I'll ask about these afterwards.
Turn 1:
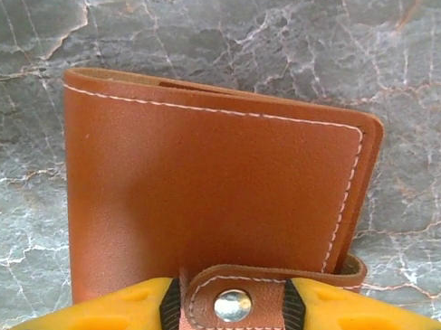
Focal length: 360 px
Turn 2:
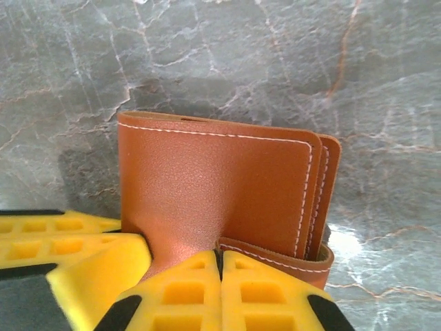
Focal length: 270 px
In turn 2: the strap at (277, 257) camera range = 8.9 centimeters
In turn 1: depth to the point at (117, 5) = 8.7 centimeters
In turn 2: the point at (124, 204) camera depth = 10.9 centimeters
